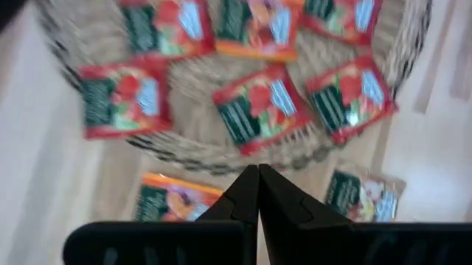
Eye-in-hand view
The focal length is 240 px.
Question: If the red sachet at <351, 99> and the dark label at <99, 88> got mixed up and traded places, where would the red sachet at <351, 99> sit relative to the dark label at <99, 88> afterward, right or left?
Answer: Left.

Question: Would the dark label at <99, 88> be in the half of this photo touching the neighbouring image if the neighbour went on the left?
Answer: Yes.

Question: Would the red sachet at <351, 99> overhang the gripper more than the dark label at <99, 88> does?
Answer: Yes.

